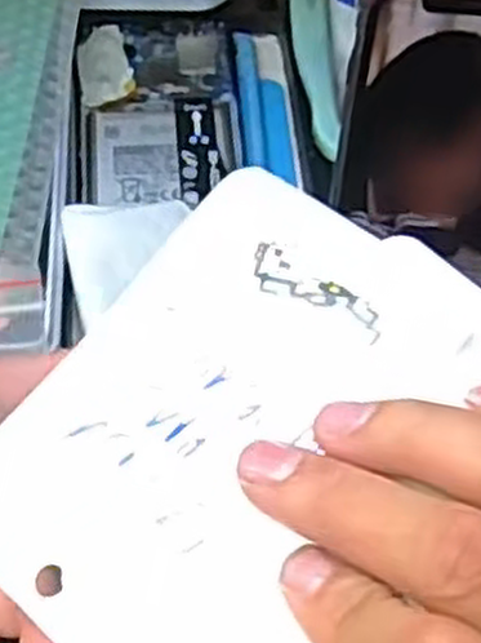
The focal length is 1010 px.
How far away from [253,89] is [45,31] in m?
0.098

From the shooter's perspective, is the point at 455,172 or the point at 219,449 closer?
the point at 219,449

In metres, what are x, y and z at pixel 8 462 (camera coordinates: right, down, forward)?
(-0.057, 0.034, 0.243)

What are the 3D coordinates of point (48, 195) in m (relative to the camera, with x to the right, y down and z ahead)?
(-0.071, -0.047, 0.368)

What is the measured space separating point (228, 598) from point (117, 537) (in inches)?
1.14

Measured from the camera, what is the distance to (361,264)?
248 mm

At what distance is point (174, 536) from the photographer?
23.3cm

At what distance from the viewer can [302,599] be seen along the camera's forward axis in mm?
220

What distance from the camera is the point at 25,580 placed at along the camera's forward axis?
23.0 centimetres

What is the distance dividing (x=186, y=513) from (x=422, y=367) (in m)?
0.064

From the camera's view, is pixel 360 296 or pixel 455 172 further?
pixel 455 172

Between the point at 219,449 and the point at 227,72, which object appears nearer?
the point at 219,449

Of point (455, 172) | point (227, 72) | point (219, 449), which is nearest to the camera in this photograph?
point (219, 449)

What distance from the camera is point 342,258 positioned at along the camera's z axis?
0.816ft

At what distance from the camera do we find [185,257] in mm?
258

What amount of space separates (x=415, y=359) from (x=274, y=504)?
0.160 feet

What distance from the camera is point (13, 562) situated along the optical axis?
232 millimetres

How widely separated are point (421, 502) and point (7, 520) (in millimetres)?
96

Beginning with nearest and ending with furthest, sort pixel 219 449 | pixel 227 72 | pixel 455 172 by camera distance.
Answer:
pixel 219 449
pixel 455 172
pixel 227 72

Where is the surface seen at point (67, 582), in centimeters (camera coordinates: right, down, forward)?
(-3.9, 5.9, 23.0)

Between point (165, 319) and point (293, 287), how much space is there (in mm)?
33

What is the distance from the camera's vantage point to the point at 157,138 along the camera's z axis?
0.422 m

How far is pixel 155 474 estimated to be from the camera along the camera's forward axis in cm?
23.9
